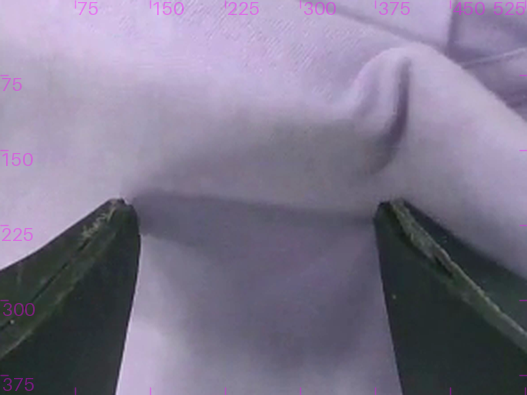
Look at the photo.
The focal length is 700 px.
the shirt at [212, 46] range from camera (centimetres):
13.7
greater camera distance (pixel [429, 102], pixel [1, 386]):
pixel [429, 102]
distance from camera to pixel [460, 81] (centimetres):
12.9
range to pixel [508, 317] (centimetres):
8.5
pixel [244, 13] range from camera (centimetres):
13.6
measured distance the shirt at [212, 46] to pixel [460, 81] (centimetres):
4.8
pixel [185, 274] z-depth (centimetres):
15.9
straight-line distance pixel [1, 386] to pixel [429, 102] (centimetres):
8.8
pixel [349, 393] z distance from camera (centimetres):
15.9
